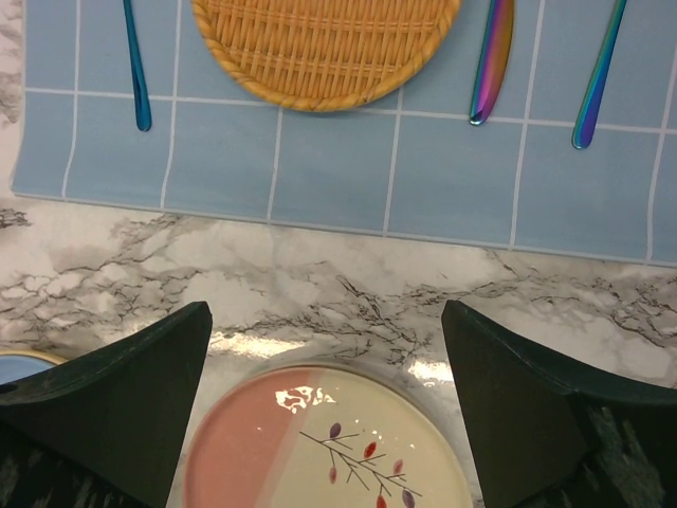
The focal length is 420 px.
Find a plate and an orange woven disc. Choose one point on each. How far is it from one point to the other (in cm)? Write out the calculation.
Plate: pixel (302, 436), depth ≈ 29.4 cm
Orange woven disc: pixel (309, 55), depth ≈ 27.3 cm
Offset across the image ≈ 26.1 cm
Depth offset = 29.4 − 27.3 = 2.1 cm
Straight-line distance = √(offset across the image² + depth offset²) = √(26.1² + 2.1²) = 26.2 cm
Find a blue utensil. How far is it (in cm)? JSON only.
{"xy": [142, 105], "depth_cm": 30.6}
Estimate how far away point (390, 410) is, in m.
0.281
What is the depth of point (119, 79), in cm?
30.8
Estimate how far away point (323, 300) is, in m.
0.301
